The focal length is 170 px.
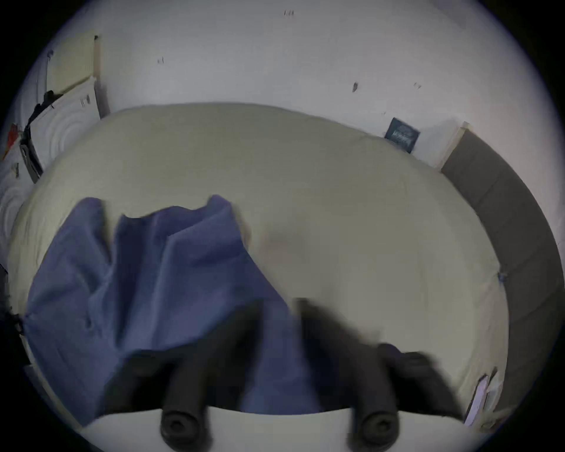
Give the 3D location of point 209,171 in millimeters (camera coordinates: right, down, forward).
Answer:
(-116, -88, 241)

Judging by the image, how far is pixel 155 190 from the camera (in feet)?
0.652

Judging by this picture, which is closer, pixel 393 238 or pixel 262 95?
pixel 393 238

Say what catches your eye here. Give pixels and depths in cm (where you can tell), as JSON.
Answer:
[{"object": "dark grey floor strip", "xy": [505, 214]}, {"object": "shirt", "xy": [153, 274], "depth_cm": 12.8}]

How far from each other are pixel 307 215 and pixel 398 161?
474mm

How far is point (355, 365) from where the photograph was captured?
44 millimetres

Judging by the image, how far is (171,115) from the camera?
1.341 feet

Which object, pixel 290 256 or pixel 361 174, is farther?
pixel 361 174

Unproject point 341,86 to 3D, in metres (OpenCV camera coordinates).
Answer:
(0.246, -0.585, 0.509)

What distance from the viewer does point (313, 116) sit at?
0.564 meters

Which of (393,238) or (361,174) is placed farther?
(361,174)

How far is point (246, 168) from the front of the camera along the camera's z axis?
25.8 centimetres

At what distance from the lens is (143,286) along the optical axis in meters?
0.119

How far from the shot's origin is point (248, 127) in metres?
0.376

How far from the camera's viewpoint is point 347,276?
0.571 ft

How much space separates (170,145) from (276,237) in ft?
1.014

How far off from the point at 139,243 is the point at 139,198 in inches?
3.76

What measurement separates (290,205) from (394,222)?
183 mm
